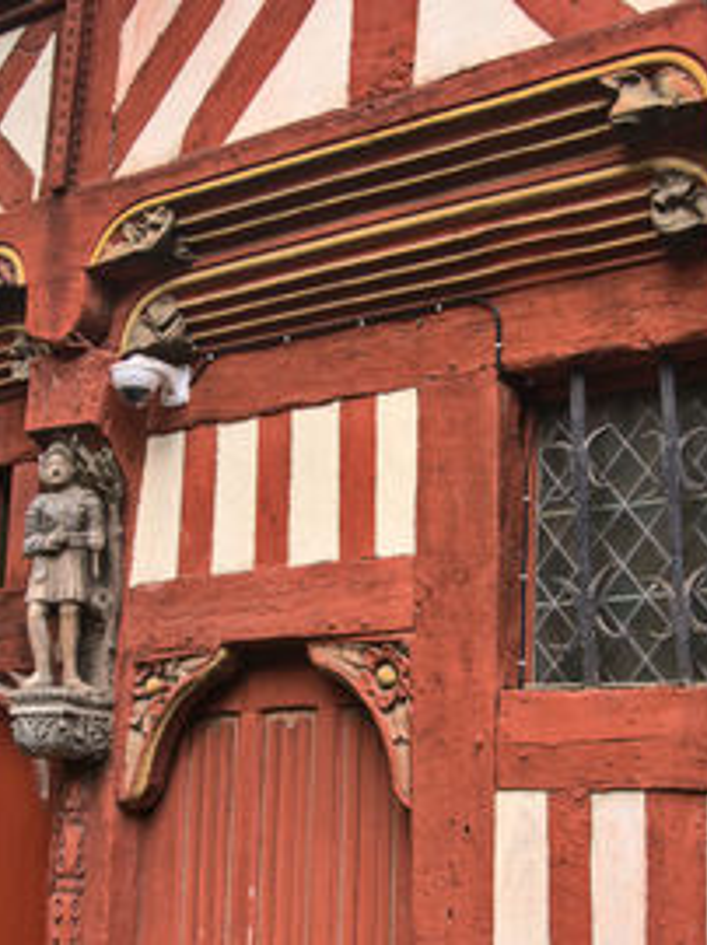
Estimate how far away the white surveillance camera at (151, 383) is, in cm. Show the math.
Edge pixels: (110, 374), (191, 386)
True span ≈ 27.2 cm
Apparent span = √((191 - 110)² + (386 - 374)²) = 82 px
Focal length ≈ 1670 px
Depth = focal length · true span / apparent span = 1670 · 27.2 / 82 = 554.0 cm
